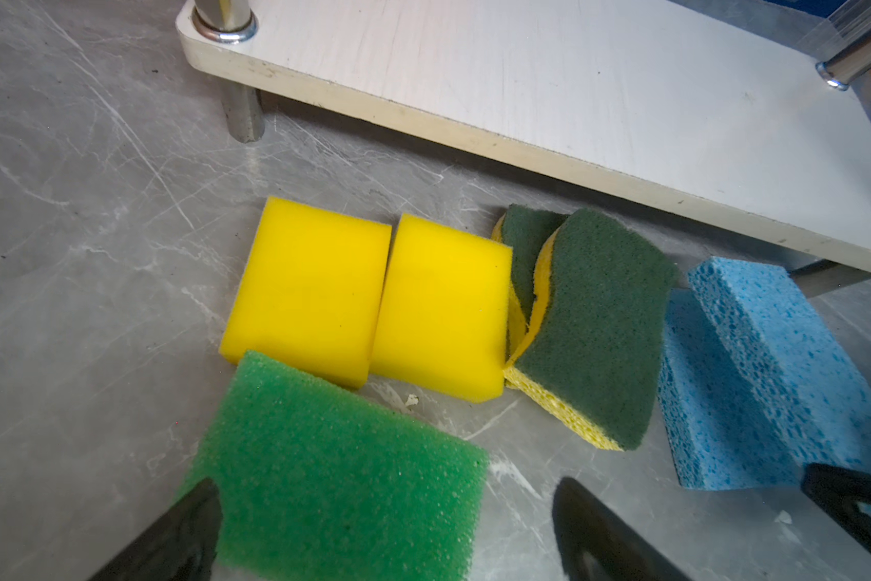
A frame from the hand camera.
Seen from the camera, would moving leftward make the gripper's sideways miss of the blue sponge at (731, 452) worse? yes
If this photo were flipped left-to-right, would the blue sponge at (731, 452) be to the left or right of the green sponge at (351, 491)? left
